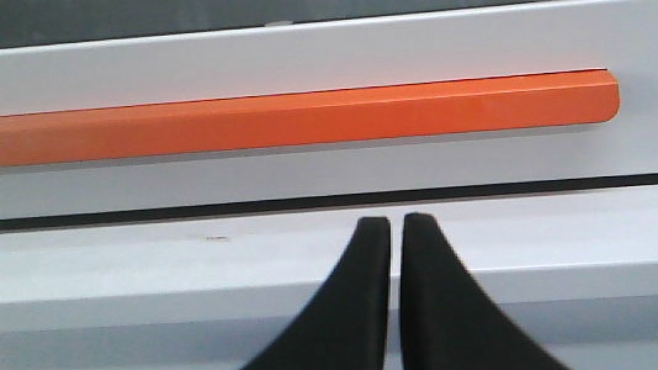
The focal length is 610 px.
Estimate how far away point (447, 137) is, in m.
0.333
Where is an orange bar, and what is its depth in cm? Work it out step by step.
Position in the image: (582, 96)
Opposite edges: (306, 93), (310, 144)
Apparent span = sqrt((310 - 306)^2 + (144 - 93)^2) = 51 px
Actual span: about 2.8 cm
Depth = focal length * actual span / apparent span = 610 * 2.8 / 51 = 33.5 cm
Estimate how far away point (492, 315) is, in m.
0.083
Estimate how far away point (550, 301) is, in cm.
30.8
